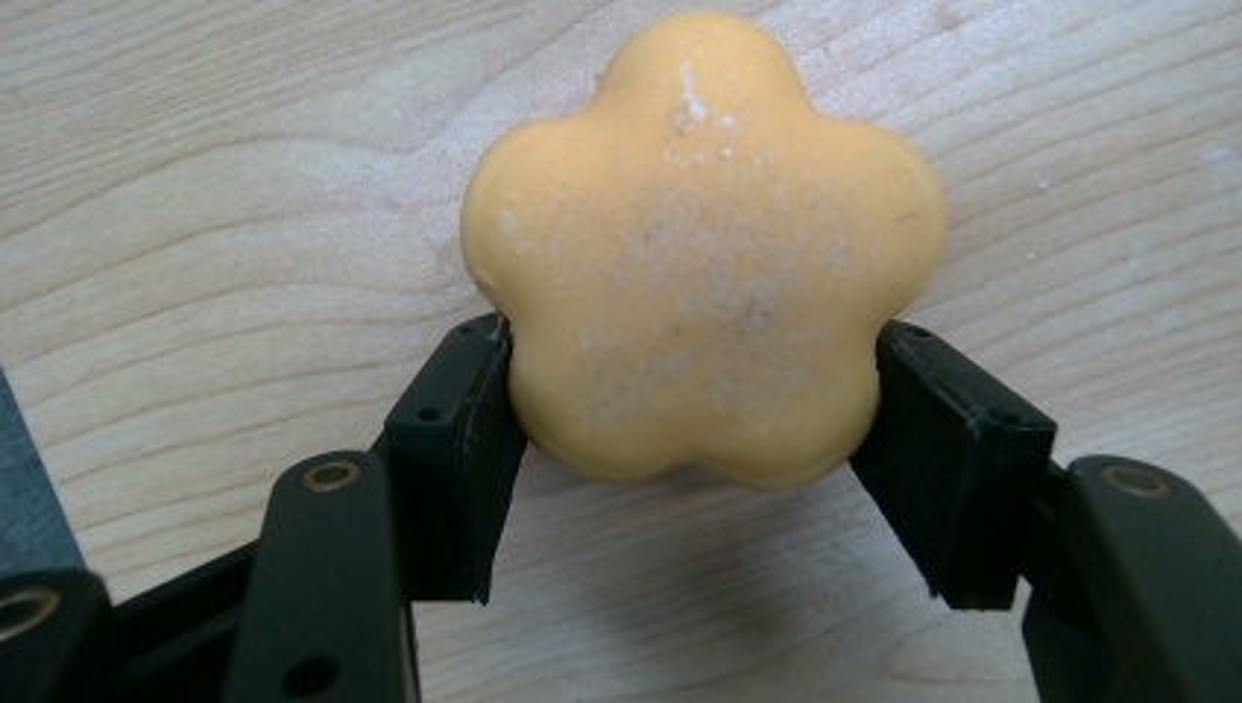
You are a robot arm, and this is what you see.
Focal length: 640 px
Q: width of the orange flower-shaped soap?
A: 5.8 cm
